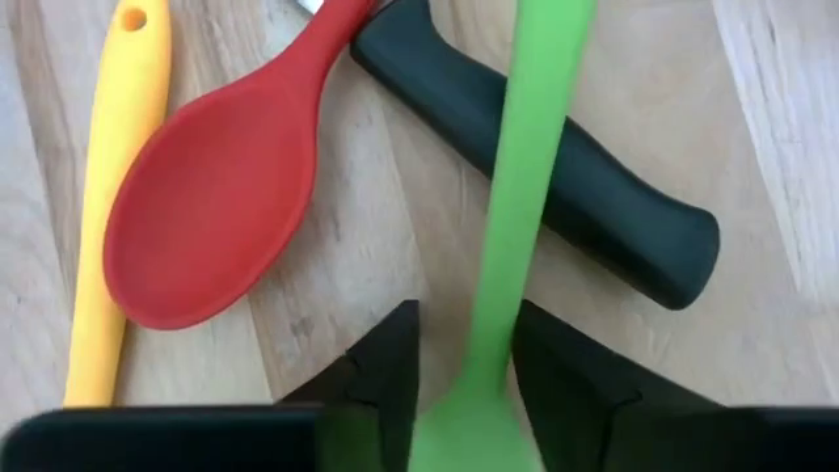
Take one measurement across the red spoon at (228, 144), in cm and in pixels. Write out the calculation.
Physical size ≈ 3.4 cm
Endpoints: (178, 112), (309, 196)
Size in pixels = sqrt((309 - 178)^2 + (196 - 112)^2) = 156 px
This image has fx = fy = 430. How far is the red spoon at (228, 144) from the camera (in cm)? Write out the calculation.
Depth = focal length * physical size / size in pixels = 430 * 3.4 / 156 = 9.4 cm
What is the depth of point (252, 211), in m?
0.092
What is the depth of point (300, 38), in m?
0.093
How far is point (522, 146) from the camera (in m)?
0.077
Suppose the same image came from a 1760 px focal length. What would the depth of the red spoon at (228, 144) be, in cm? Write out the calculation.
Depth = focal length * physical size / size in pixels = 1760 * 3.4 / 156 = 38.4 cm
